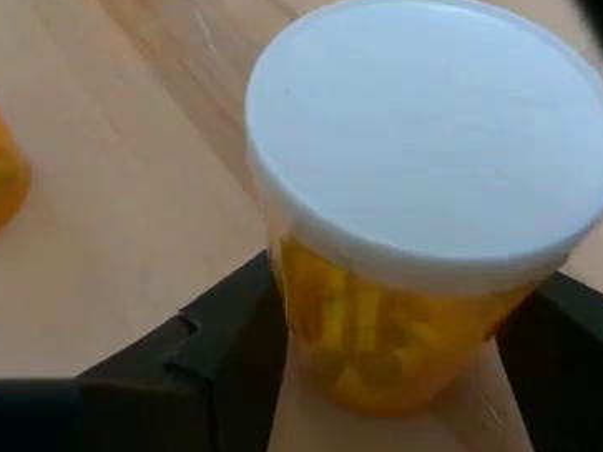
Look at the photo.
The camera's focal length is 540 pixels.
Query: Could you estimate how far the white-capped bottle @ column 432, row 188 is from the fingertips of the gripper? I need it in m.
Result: 0.054 metres, roughly.
